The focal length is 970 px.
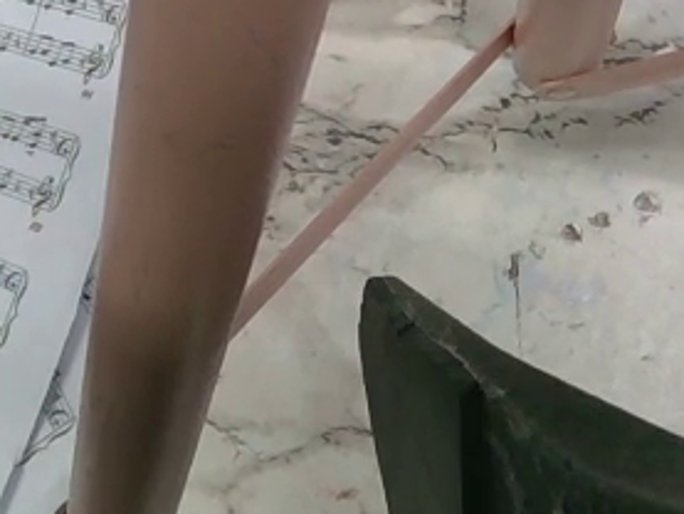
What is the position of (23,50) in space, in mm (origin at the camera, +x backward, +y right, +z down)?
(-274, -94, -61)

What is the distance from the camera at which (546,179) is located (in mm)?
254

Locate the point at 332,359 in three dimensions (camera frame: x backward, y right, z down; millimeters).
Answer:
(-254, -3, 26)

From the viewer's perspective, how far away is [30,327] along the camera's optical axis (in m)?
0.26

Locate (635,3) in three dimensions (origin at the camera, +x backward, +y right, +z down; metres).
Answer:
(-0.258, 0.074, -0.065)

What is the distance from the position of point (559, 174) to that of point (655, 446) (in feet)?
0.56

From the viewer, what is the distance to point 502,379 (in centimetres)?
10.5

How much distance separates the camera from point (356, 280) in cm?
25.7

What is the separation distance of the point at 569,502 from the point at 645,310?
0.590 feet

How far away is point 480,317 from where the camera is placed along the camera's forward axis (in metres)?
0.25

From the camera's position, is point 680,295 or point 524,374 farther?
point 680,295

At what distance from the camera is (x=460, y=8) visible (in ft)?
0.87

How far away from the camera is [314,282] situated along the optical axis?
258mm

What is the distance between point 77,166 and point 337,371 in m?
0.09

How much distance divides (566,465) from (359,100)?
192 mm

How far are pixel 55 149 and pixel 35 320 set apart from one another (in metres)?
0.05

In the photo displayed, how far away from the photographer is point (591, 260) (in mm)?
250

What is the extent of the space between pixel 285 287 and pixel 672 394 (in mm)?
95

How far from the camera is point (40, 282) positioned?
261mm

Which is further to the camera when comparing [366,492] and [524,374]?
[366,492]
